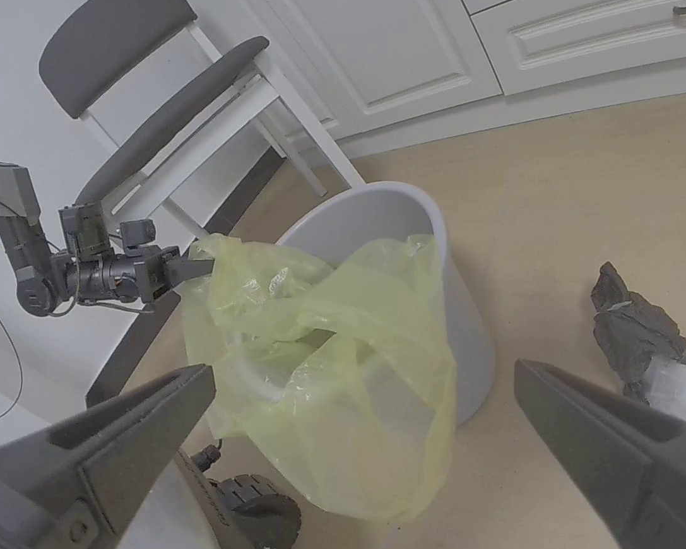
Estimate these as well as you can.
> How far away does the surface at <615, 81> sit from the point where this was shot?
It's roughly 16.2 in from the lens.
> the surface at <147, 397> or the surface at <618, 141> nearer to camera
The surface at <147, 397>, by the look of it.
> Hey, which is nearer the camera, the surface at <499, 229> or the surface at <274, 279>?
The surface at <274, 279> is nearer.
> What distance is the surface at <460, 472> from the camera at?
Its depth is about 13.6 in.
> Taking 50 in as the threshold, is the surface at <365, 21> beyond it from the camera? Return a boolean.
False
